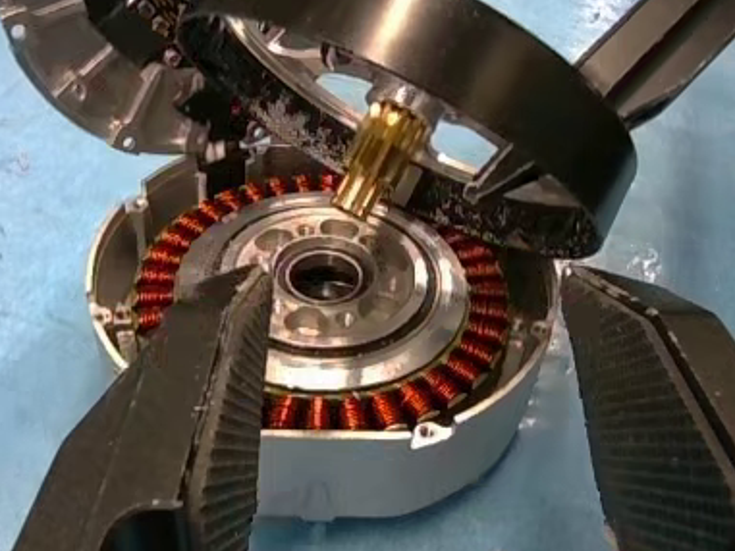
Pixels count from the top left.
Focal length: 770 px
The motor housing at (313, 328) to point (0, 428), how far? Round it.
Answer: Around 7 cm.
What is the depth value of the motor housing at (313, 328)? Round it.
Answer: Maybe 15 cm.
distance from camera to point (290, 262)? Round it.
Answer: Point (290, 262) sits about 16 cm away.
How much distance separates the camera from point (348, 309)? Round it.
Answer: Estimated at 15 cm.
Looking at this photo, what's the depth of point (105, 232)? Round it.
Answer: About 16 cm from the camera.
camera to point (0, 428) distance pls
Round it.
Answer: Depth: 16 cm.
Quick one: depth of point (350, 397)? Round it.
Answer: I'd say 14 cm.
Estimate depth: point (546, 496). Round it.
Answer: Depth: 16 cm.
